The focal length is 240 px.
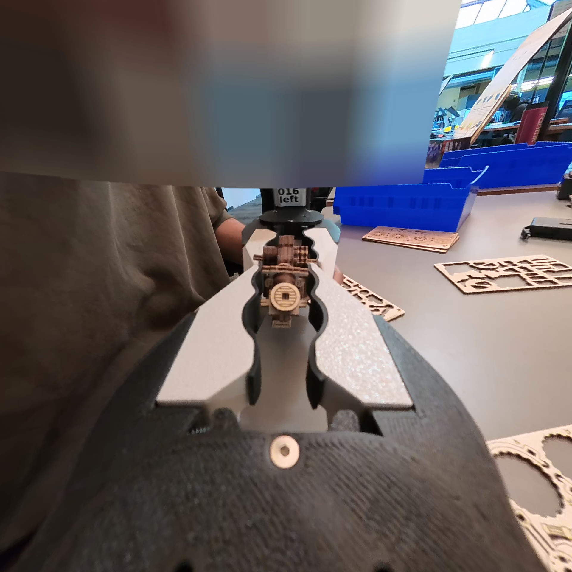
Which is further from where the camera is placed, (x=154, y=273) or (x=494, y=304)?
(x=494, y=304)

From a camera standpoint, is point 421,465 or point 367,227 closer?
point 421,465

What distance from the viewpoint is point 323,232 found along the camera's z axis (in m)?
0.239

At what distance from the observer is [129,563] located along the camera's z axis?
37 millimetres

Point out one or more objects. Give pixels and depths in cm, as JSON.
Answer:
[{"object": "wooden model", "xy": [284, 291], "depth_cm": 12.1}]

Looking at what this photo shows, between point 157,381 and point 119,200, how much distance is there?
20.3 centimetres

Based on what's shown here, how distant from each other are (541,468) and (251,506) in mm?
218

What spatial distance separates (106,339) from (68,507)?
16.3cm

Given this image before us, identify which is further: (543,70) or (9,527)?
(543,70)

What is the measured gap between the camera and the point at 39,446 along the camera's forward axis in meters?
0.145

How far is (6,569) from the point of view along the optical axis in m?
0.133

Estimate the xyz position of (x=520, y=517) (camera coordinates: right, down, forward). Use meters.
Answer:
(0.135, 0.134, 0.139)

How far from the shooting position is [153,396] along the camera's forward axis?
6.4 centimetres

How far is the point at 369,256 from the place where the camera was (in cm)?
46.5

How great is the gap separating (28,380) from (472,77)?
23.224 ft

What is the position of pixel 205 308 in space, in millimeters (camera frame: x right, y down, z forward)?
(-32, 9, 96)

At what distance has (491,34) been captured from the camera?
4.224 metres

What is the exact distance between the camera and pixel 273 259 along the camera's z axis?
0.140 meters
